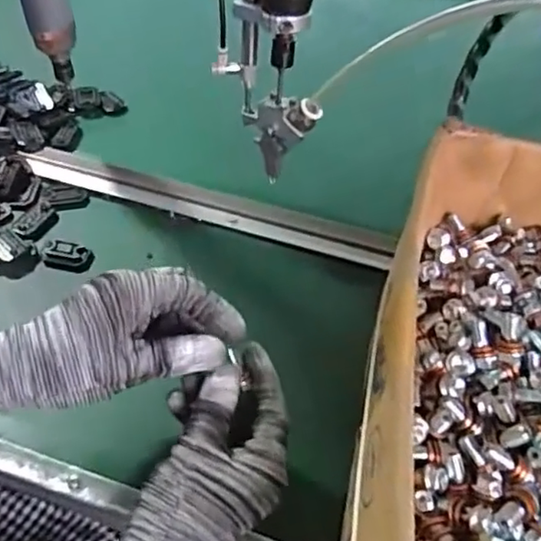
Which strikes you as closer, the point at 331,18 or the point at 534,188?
the point at 534,188

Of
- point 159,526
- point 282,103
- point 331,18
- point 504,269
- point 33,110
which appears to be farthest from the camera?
point 331,18

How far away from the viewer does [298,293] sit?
1.711ft

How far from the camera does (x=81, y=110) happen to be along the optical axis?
0.652 meters

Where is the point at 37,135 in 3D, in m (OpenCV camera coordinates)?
(-0.242, -0.141, 0.612)

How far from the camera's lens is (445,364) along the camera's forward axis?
388 mm

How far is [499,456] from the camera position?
0.349m

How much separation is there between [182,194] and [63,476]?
0.905ft

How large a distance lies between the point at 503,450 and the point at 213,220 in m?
0.315

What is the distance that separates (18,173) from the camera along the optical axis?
22.47 inches

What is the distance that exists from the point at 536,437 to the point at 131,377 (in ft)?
0.746

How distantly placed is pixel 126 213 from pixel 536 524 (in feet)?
1.327

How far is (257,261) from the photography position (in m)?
0.545

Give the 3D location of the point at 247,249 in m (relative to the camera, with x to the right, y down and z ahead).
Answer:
(-0.022, -0.021, 0.552)

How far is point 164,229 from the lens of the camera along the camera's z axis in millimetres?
562

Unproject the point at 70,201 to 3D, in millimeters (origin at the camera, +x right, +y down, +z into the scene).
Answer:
(-191, -67, 567)

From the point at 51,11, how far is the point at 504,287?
0.419 meters

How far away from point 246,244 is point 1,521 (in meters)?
0.355

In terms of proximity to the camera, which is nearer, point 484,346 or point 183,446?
point 183,446

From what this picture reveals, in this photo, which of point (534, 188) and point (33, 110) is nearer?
point (534, 188)

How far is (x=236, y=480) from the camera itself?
0.339m

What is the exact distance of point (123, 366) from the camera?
0.336 meters

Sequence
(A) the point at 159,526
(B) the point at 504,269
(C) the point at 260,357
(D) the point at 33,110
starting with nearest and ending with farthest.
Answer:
(A) the point at 159,526
(C) the point at 260,357
(B) the point at 504,269
(D) the point at 33,110
